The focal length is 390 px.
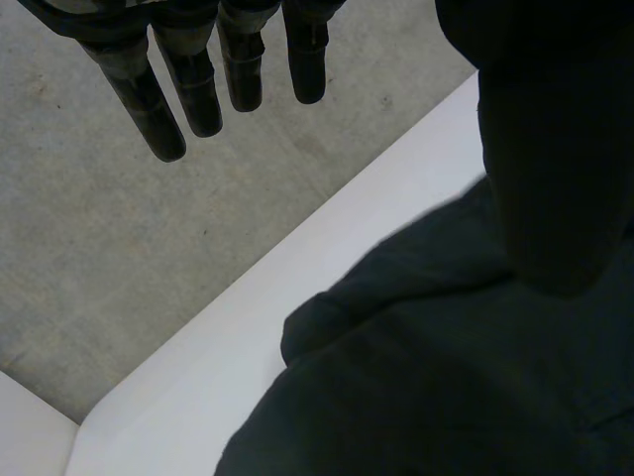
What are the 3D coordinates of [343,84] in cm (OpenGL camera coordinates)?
(4.7, 28.8, -71.3)

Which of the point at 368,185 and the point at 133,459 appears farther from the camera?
the point at 368,185

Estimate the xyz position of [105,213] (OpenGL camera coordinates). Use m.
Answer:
(-0.329, 0.043, -0.599)

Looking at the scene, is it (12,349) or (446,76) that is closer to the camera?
(12,349)

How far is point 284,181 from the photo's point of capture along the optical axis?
0.701 m

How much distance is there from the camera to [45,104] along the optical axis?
1.795 ft

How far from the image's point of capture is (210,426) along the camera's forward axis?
1.487 feet

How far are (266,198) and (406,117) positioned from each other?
32.7cm

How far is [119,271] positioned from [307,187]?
347 mm

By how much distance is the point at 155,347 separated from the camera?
65.9 cm

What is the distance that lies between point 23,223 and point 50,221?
0.109 ft

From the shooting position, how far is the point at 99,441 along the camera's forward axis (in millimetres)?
527

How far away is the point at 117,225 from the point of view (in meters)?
0.608

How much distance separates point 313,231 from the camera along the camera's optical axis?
0.673m

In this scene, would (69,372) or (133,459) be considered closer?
(133,459)

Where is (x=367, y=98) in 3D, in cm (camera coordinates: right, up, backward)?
(9.3, 27.0, -73.5)

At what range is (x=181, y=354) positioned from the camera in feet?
1.961

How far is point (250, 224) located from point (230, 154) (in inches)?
4.93

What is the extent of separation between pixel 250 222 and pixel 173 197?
13.3 centimetres

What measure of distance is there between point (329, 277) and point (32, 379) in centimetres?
48.9

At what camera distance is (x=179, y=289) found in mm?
662
